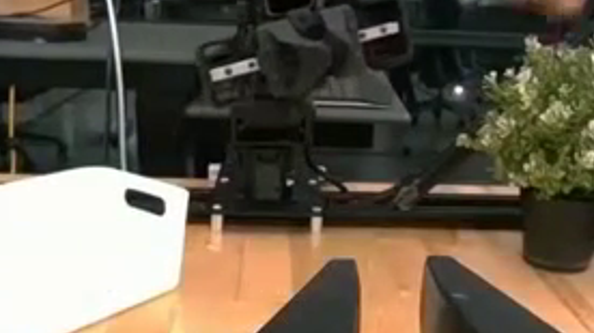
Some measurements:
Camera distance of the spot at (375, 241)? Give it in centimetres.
That's 69.6 centimetres.

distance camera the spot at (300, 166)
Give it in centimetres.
Close to 75.0 centimetres.

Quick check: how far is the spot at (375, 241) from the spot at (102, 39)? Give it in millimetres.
approx 566 millimetres

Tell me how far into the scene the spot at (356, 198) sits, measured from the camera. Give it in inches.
The camera is 29.7 inches from the spot at (356, 198).

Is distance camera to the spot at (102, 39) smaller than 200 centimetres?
yep

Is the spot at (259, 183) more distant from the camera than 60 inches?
nope

